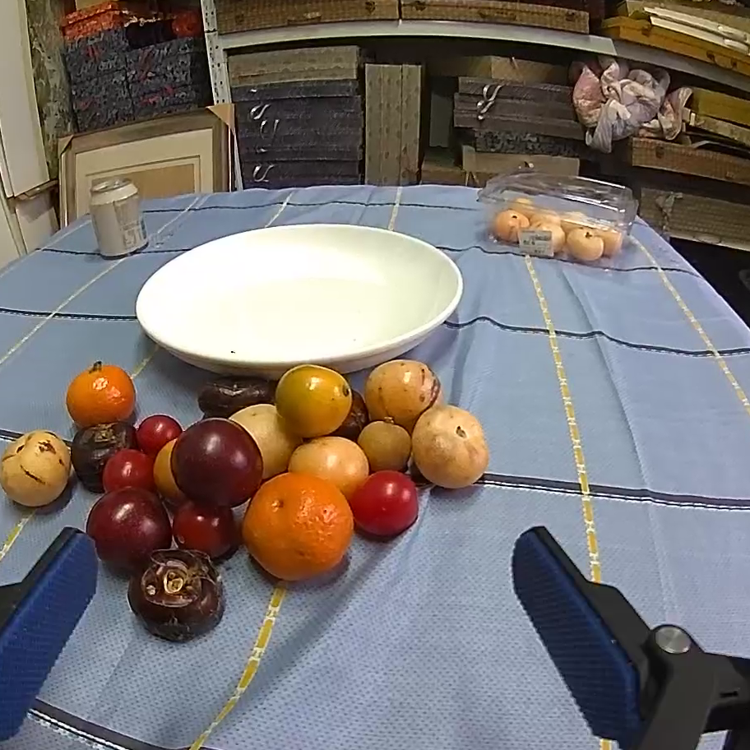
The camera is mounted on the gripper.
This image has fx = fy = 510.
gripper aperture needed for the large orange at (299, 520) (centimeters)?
4.6 cm.
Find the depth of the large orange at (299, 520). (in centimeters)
20.5 cm.
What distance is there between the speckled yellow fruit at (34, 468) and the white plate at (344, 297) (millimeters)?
288 mm.
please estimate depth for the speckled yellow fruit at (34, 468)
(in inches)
9.8 in.
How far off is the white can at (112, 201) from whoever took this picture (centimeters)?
55.3 cm.
